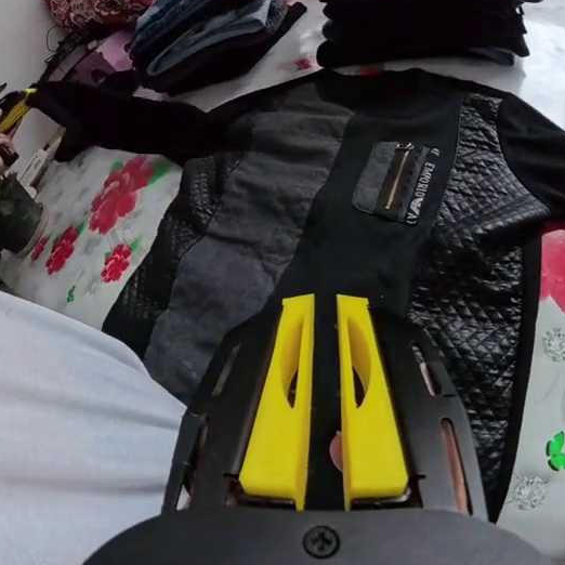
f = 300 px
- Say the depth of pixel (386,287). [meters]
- 0.35 meters.
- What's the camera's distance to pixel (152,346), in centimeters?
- 43 centimeters.
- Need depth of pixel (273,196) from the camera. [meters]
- 0.46 meters.
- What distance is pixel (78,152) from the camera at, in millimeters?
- 1011 millimeters.
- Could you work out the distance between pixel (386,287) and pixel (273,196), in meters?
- 0.23 meters.
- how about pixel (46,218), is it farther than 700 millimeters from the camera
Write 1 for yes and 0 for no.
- 1
